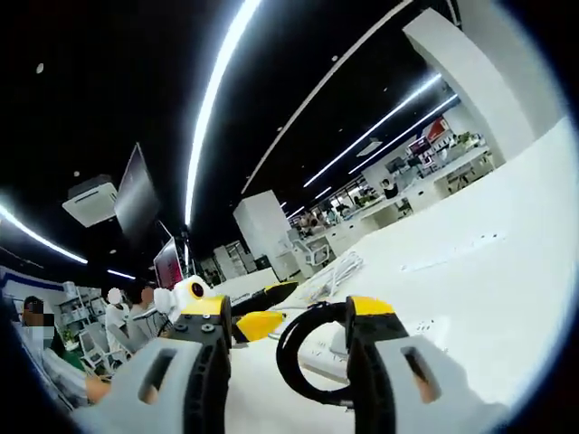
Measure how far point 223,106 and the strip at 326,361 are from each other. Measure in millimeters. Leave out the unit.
2724

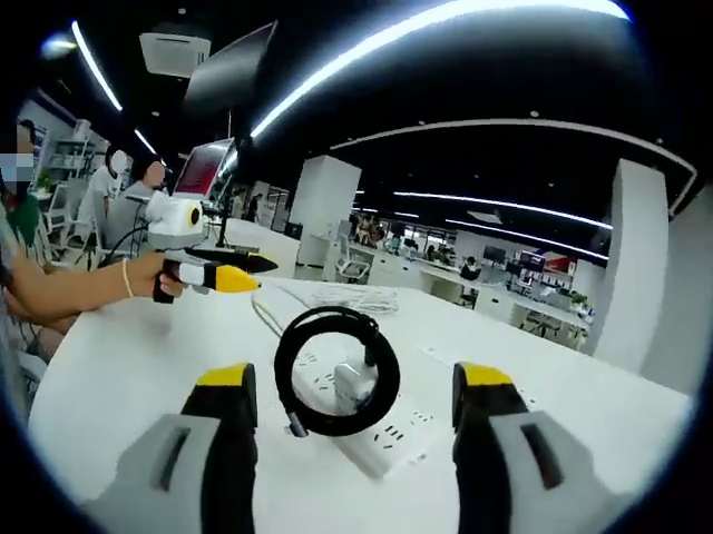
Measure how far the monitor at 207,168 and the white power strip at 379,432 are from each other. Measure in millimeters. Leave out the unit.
937

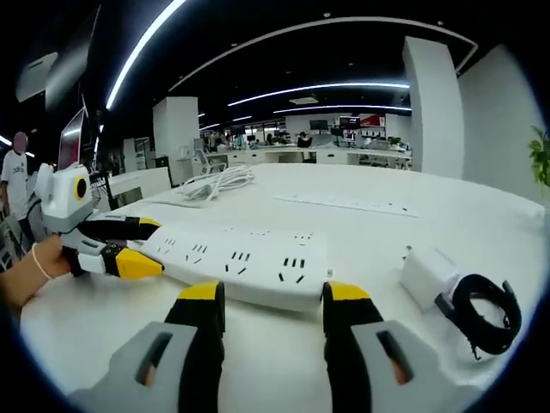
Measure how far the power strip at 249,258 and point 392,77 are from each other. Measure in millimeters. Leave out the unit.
4844

